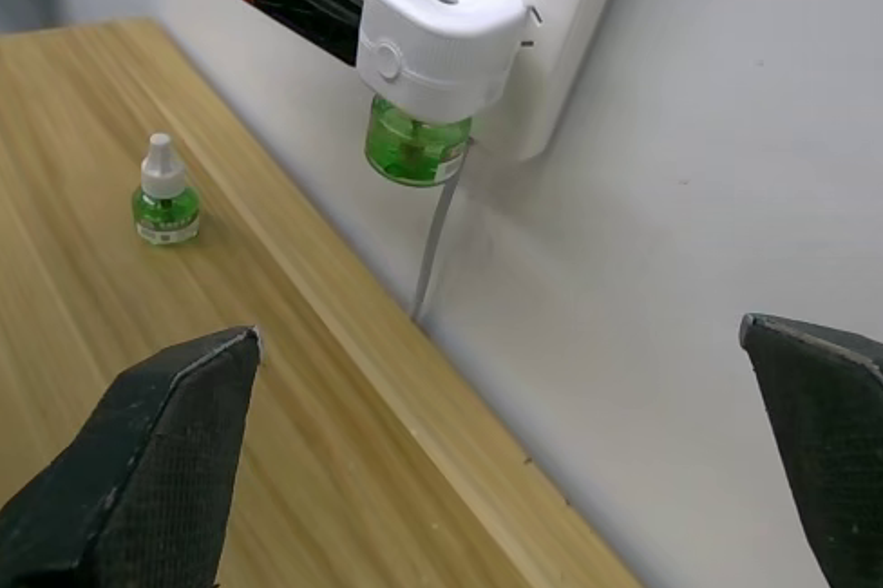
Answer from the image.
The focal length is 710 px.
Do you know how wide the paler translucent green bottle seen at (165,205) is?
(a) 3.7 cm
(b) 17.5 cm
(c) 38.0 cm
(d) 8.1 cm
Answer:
a
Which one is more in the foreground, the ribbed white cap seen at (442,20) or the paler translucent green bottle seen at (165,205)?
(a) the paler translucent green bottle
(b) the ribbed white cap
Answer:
b
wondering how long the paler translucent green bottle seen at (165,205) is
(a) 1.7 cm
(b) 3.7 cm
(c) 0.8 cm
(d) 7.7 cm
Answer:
d
